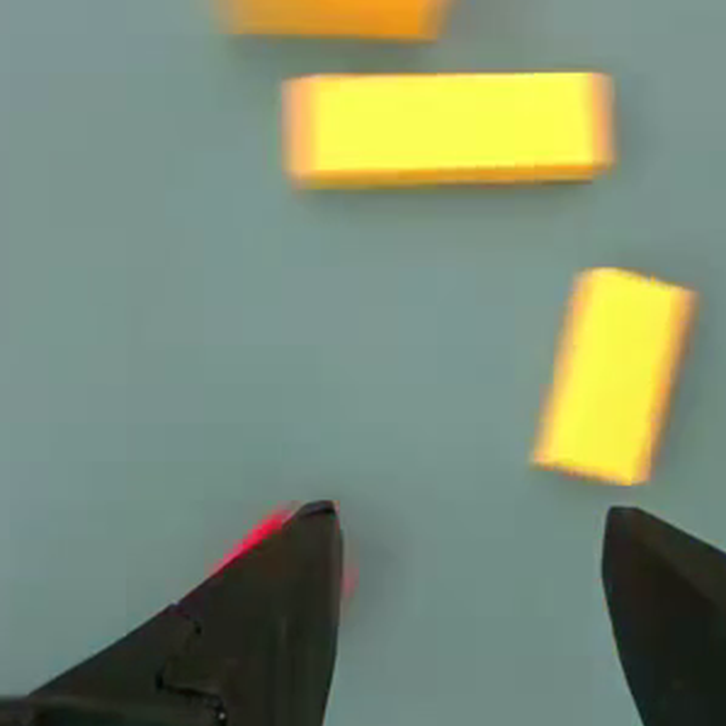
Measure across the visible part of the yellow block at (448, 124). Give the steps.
Physical size ≈ 3.1 cm
Opposite edges: (448, 77), (449, 183)
Apparent size = √((449 - 448)² + (183 - 77)²) = 106 px
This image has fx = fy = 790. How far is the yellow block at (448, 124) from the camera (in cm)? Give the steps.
Depth = focal length × physical size / apparent size = 790 × 3.1 / 106 = 23.1 cm
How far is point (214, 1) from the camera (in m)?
0.237
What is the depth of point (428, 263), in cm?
24.1
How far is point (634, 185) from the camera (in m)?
0.249
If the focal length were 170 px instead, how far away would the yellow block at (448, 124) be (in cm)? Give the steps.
Depth = focal length × physical size / apparent size = 170 × 3.1 / 106 = 5.0 cm
